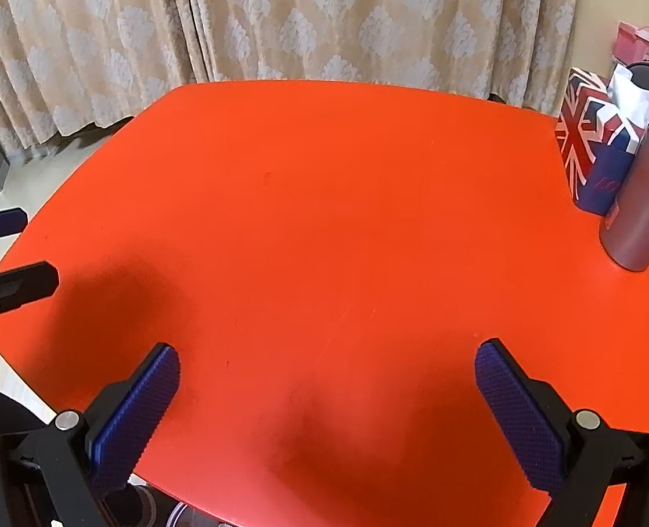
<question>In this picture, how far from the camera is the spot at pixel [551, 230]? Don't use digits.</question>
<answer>Eleven inches</answer>
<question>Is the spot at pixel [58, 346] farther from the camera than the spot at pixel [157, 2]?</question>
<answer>No</answer>
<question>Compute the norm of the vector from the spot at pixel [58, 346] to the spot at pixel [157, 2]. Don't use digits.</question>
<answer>Forty-six inches</answer>
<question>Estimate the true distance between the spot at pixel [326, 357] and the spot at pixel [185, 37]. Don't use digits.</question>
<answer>Forty-eight inches</answer>
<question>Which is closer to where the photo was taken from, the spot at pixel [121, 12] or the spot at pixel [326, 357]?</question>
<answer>The spot at pixel [326, 357]</answer>
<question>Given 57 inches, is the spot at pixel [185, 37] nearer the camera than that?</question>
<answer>Yes</answer>
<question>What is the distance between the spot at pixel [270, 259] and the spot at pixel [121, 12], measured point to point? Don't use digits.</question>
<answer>Forty-nine inches</answer>
